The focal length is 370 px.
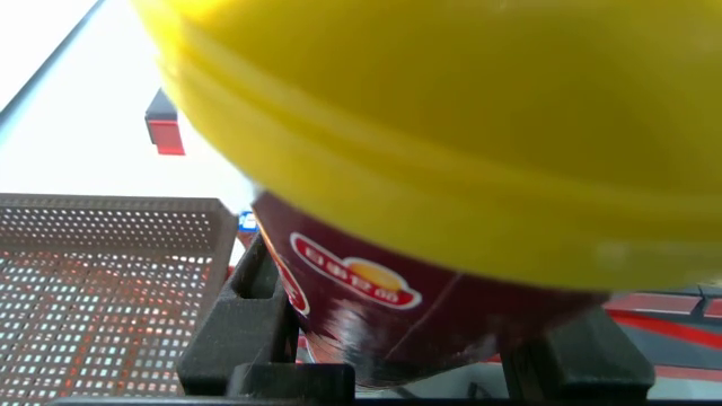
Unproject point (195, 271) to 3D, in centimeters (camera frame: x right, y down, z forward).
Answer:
(-19.5, 7.7, 43.1)

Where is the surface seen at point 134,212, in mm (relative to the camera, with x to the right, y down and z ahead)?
(-240, 7, 385)

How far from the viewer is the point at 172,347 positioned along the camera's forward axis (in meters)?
0.395

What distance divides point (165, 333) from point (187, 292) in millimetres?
48

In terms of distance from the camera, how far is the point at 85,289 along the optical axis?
1.388ft

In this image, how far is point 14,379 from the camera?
1.241ft

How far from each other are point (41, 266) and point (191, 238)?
0.198 meters

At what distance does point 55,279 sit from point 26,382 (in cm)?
11.1

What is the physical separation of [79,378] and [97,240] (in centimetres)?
14.7

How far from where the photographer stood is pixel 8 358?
1.287 feet

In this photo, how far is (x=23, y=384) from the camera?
376 mm

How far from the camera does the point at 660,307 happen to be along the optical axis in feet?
2.150

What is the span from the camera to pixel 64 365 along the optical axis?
1.264ft

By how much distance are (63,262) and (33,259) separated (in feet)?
0.128

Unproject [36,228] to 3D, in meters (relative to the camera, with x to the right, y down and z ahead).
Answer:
(-0.369, 0.026, 0.411)

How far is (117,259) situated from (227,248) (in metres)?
0.169

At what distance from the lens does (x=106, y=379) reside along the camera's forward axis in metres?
0.379

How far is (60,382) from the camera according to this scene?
0.379 metres
